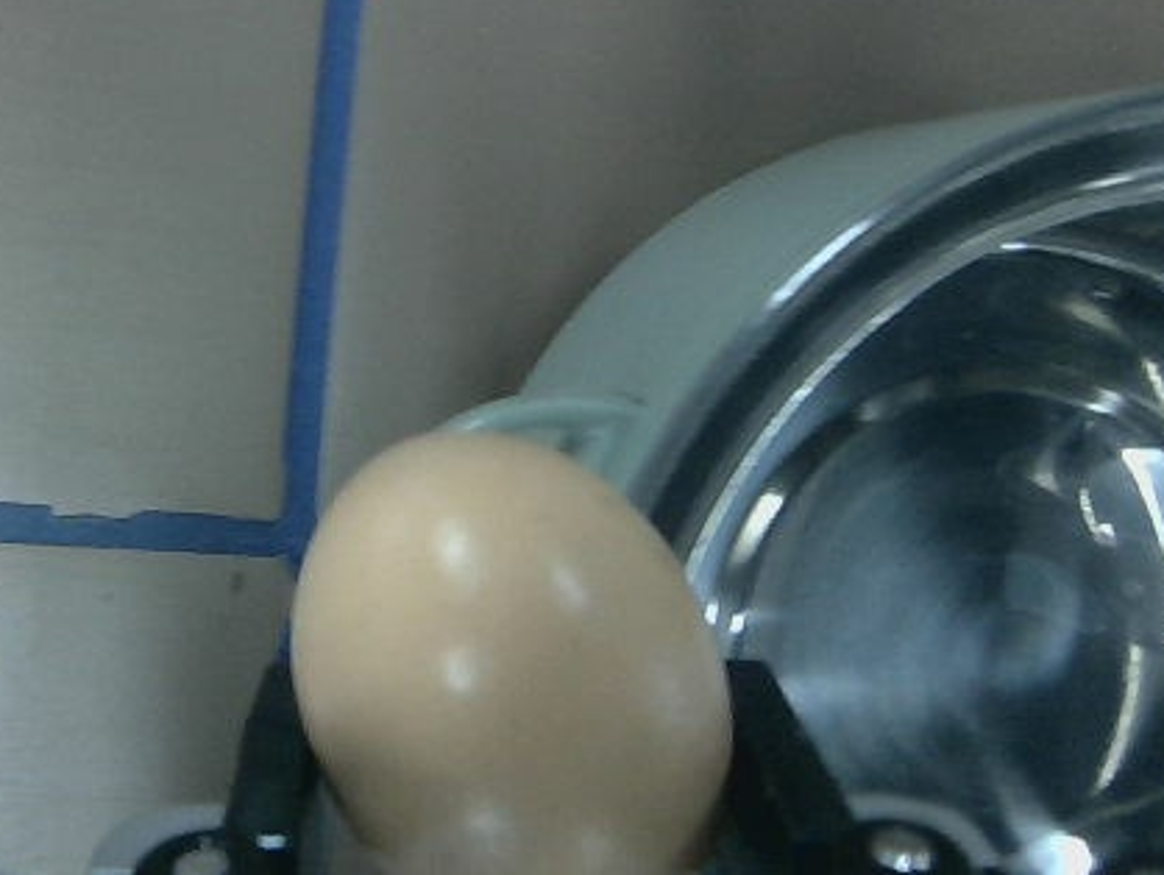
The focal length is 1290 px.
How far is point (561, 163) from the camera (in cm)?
33.9
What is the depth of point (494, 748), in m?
0.128
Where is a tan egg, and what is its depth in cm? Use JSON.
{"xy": [510, 678], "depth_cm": 13.0}
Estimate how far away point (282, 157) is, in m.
0.333
